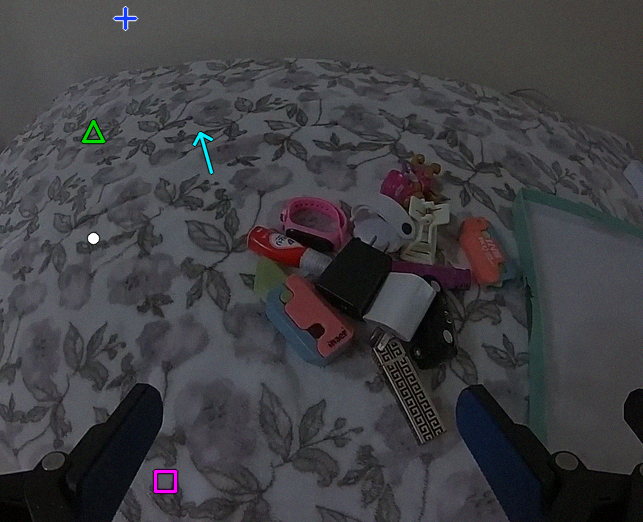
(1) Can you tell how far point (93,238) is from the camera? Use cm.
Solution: 32.2
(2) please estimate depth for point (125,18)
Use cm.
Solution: 51.5
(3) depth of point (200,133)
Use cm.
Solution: 41.8
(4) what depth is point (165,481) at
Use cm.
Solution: 19.4
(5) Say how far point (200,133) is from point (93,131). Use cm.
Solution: 22.2
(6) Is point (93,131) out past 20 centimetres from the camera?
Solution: yes
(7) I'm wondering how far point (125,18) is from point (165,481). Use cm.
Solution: 80.8
